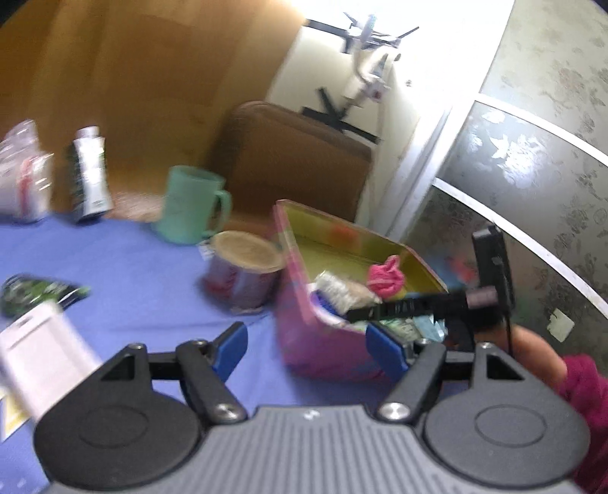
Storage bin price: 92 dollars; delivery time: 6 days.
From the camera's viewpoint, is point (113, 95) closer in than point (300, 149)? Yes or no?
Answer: yes
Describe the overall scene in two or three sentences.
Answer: A table with a blue covering holds a green mug, a round container, a dark bottle with a white cap and a pink bin filled with assorted small items. A hand in a magenta sleeve reaches in from the right with a black device near the bin. Behind the table are a wooden panel and grey panels with a floral pattern.
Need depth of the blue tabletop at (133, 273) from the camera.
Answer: Roughly 26.4 centimeters from the viewpoint.
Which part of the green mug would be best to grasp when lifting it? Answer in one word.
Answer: Handle
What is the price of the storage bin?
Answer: 92 dollars
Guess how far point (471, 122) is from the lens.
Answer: Somewhere near 57.8 centimeters.
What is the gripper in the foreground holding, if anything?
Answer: The foreground gripper does not appear to be holding anything.
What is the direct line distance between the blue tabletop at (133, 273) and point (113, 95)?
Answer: About 27.6 centimeters, straight-line.
